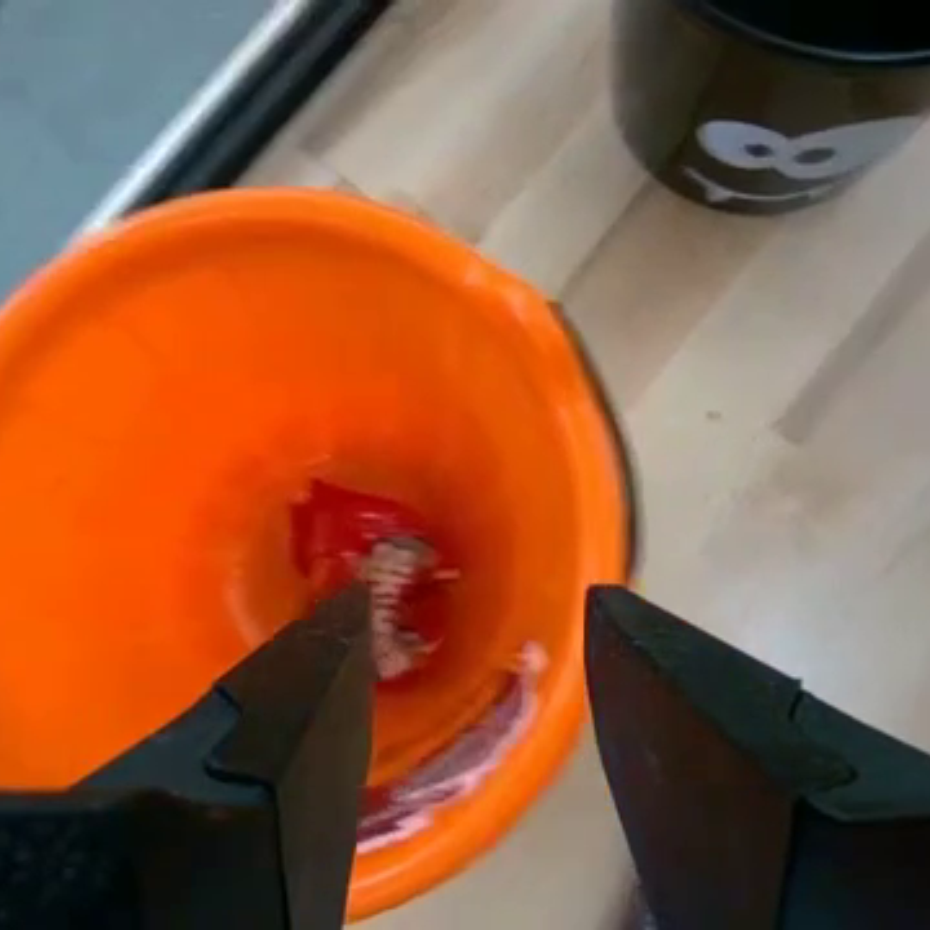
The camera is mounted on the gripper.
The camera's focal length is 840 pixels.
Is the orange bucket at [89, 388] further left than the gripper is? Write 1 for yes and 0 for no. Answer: 1
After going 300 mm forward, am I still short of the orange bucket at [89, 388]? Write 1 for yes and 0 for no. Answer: 0
